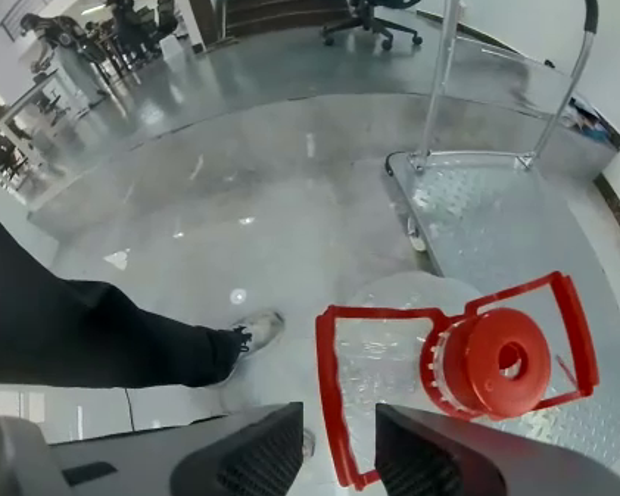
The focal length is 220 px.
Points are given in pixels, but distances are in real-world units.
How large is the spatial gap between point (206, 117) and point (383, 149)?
0.685m

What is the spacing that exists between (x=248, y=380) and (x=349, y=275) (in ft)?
1.402

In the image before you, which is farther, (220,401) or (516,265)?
(220,401)

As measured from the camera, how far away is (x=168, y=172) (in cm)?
90.8

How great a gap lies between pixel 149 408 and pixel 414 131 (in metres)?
1.382

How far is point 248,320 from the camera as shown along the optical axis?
0.602 metres

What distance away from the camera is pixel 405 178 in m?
0.602

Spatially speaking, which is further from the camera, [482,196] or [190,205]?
[190,205]

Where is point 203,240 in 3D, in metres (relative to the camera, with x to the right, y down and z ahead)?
(-0.406, -0.037, 0.841)

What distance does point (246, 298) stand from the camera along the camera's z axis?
686 mm

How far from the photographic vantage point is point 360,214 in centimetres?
78.3

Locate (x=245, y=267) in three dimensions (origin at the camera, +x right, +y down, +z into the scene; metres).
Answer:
(-0.218, 0.060, 0.746)

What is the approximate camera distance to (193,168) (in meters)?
0.912

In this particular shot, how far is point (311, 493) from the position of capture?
1.180 feet

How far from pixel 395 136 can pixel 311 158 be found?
13.79 inches

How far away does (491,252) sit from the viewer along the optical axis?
44.1cm

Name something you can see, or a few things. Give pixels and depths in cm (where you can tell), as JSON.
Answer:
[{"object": "pale shoe", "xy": [262, 331], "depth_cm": 57.8}, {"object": "jug", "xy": [390, 345]}, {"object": "handle", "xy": [332, 401]}, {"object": "cap", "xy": [511, 356]}]

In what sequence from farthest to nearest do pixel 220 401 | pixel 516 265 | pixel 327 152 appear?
pixel 327 152 > pixel 220 401 > pixel 516 265
